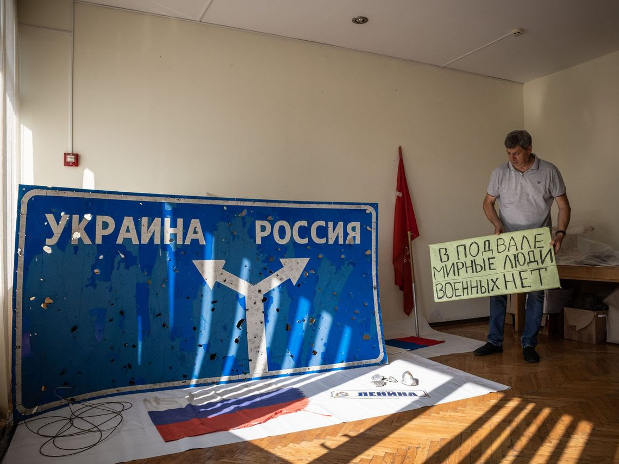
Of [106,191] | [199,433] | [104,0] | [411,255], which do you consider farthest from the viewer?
[411,255]

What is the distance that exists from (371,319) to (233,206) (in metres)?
1.19

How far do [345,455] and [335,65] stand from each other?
134 inches

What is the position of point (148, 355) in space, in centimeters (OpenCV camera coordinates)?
(-89, 68, 272)

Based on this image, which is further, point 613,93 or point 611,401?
point 613,93

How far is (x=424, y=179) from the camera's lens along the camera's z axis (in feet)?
15.8

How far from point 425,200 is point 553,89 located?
1903 millimetres

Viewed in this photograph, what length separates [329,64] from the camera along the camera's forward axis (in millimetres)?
4337

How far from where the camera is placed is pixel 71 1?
3398 mm

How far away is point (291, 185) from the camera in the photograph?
13.5 ft

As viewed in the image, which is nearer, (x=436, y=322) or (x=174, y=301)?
(x=174, y=301)

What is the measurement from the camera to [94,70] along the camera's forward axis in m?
3.46

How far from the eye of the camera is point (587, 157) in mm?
4848

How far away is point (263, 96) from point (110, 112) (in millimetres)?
1193

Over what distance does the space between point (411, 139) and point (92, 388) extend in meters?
3.48

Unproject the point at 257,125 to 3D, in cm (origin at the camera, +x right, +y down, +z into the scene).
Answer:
(-42, -87, 401)

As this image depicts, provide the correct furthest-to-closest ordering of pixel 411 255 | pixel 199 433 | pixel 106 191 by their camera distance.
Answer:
pixel 411 255, pixel 106 191, pixel 199 433

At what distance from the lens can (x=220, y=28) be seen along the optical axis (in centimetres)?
389

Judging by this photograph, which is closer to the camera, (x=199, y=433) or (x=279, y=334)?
(x=199, y=433)

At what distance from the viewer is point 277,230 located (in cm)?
314

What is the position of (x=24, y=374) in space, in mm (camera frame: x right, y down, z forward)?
(-1382, 693, 2403)

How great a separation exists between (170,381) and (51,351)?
0.63 m

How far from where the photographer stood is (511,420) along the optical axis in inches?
89.6
